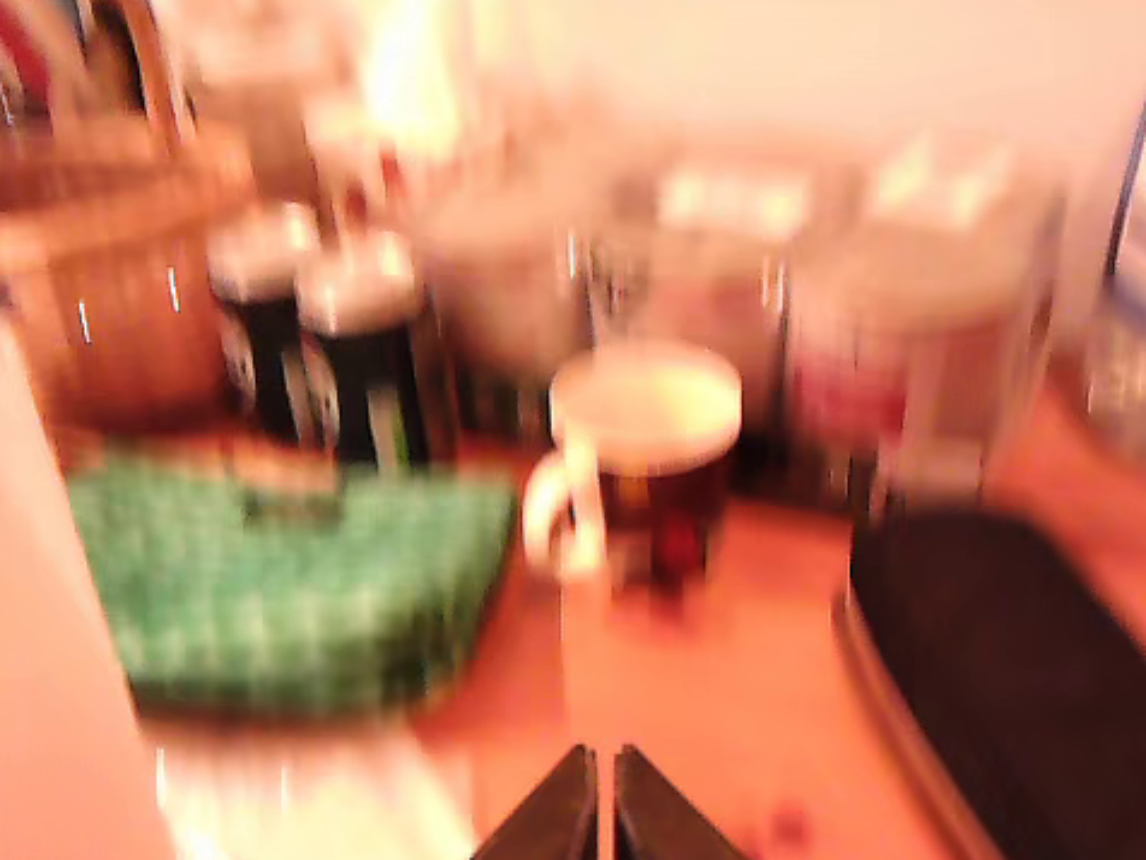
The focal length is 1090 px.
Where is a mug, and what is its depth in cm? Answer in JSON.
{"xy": [644, 410], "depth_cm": 48.7}
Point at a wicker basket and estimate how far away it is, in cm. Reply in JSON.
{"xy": [85, 218], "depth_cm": 55.5}
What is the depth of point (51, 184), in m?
0.681
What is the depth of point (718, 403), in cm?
46.7
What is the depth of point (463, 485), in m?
0.520
